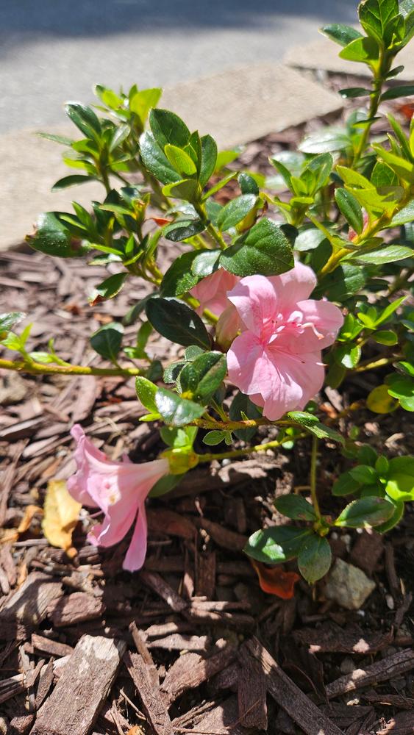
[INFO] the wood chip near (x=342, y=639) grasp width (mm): 10
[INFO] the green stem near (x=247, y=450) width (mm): 3
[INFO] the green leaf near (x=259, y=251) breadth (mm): 17
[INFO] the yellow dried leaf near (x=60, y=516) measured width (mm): 15
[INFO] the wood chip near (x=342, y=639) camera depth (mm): 372
